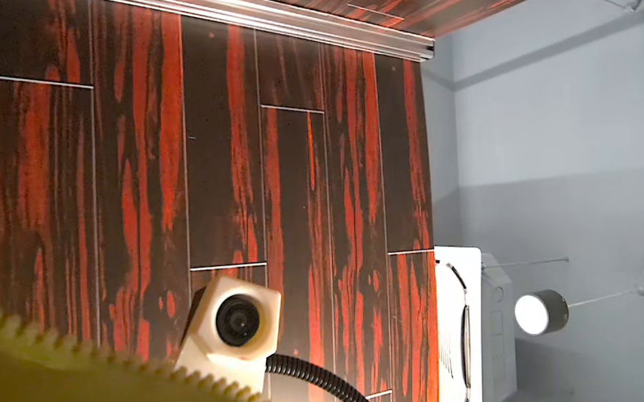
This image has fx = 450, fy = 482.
> If I drew a straight line from the point at (184, 233) to the point at (273, 177), how long would it be, in cm?
approximately 15.4 centimeters
> I'd like the distance from the camera to the point at (223, 144). Use cm.
approximately 67.9 centimeters
> From this vantage point, how far off is the point at (200, 341), in cm?
approximately 19.4 centimeters
> distance camera the point at (273, 177)
Use cm.
approximately 71.1 centimeters
> Find the distance between the point at (601, 143) and the camera. Use cm.
approximately 244.4 centimeters
> Where along the depth axis is the point at (216, 136), counting from the camera, in cm?
approximately 67.5 centimeters
> Could you tell me how far apart the point at (216, 136) and the point at (223, 144) really are, in cm?
approximately 1.5 centimeters
